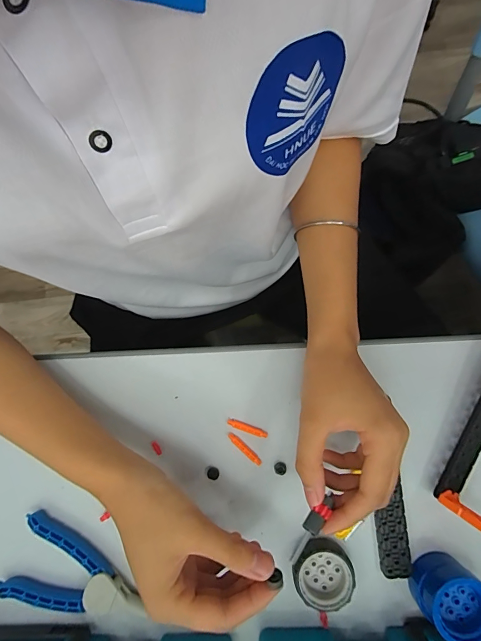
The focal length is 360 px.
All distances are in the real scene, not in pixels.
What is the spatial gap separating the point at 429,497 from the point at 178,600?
0.223 metres

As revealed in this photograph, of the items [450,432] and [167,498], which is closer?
[167,498]

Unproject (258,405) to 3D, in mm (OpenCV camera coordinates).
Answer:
(17, 78, 330)

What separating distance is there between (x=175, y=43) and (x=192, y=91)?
0.77 inches

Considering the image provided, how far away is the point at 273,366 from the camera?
0.335m

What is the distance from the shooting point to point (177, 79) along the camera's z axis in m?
0.167

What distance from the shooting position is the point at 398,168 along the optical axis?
1.975 feet

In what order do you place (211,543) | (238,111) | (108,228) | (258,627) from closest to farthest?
1. (238,111)
2. (108,228)
3. (211,543)
4. (258,627)

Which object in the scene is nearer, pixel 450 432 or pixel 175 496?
pixel 175 496

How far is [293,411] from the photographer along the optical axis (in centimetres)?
33.0

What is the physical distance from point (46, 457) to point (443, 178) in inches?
26.81

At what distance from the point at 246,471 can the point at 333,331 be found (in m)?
0.147

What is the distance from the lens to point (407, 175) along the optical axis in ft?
1.982

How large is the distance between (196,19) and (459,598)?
41.7cm

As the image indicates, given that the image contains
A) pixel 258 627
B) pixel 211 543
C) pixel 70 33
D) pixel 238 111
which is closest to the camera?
pixel 70 33

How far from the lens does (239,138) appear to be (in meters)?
0.188

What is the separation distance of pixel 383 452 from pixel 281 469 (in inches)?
4.26

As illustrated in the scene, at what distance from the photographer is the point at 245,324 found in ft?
2.014

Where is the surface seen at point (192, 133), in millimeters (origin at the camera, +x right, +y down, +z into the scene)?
(-25, -96, 185)

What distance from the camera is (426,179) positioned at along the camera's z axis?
23.75 inches

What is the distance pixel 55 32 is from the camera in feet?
0.451

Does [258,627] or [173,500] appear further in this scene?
[258,627]

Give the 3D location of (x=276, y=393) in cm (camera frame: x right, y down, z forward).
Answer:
(3.3, 6.7, 33.3)
